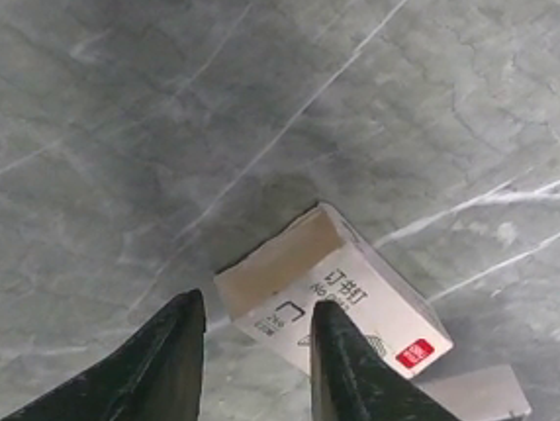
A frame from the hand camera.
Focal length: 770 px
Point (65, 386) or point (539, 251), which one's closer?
point (65, 386)

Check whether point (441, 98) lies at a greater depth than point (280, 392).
no

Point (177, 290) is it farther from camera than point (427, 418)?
yes

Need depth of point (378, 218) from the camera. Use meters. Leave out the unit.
0.176

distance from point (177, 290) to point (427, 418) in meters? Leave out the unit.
0.096

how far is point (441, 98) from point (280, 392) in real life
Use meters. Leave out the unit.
0.098

